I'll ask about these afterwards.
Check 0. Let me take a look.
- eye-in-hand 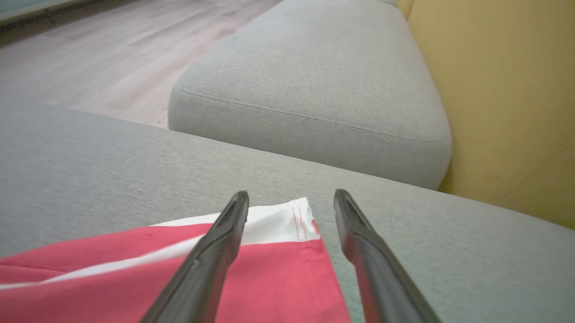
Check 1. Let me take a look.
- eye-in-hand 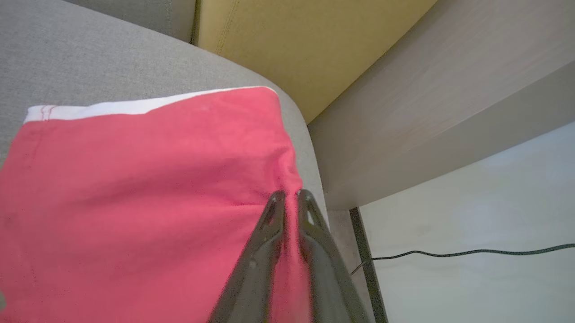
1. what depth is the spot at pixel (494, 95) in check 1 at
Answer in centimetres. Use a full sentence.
The estimated depth of the spot at pixel (494, 95) in check 1 from the camera is 29.5 cm.
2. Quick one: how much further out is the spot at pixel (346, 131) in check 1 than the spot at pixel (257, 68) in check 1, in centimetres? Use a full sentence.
From the viewpoint, the spot at pixel (346, 131) in check 1 is farther than the spot at pixel (257, 68) in check 1 by approximately 13.3 cm.
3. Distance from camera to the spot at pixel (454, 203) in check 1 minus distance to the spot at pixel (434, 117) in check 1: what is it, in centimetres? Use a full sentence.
Along the optical axis, the spot at pixel (454, 203) in check 1 is offset behind the spot at pixel (434, 117) in check 1 by 17.2 cm.
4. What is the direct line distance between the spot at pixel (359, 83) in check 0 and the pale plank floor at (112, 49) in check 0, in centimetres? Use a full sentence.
As the crow flies, the spot at pixel (359, 83) in check 0 to the pale plank floor at (112, 49) in check 0 is 167.4 cm.
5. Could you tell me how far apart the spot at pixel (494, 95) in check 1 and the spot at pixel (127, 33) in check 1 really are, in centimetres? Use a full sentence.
The spot at pixel (127, 33) in check 1 lies at a distance from the spot at pixel (494, 95) in check 1 of about 47.1 cm.
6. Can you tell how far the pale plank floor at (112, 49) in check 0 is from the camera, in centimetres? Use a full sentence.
By my estimate, the pale plank floor at (112, 49) in check 0 is 134.7 cm from the camera.
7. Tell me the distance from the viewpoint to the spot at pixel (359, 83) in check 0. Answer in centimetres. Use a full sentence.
The spot at pixel (359, 83) in check 0 appears at a camera distance of 42.9 cm.
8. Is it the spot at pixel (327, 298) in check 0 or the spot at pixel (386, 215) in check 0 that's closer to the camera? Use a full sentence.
In the comparison between the spot at pixel (327, 298) in check 0 and the spot at pixel (386, 215) in check 0, the closer to the camera is the spot at pixel (327, 298) in check 0.
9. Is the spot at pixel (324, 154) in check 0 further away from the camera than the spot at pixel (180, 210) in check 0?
Yes.
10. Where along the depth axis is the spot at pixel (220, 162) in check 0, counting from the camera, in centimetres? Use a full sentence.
The spot at pixel (220, 162) in check 0 sits 23.6 cm from the camera.
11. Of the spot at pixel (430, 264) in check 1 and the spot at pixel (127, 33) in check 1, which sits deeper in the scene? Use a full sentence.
Of the pair the spot at pixel (430, 264) in check 1 and the spot at pixel (127, 33) in check 1, the one farther out is the spot at pixel (430, 264) in check 1.
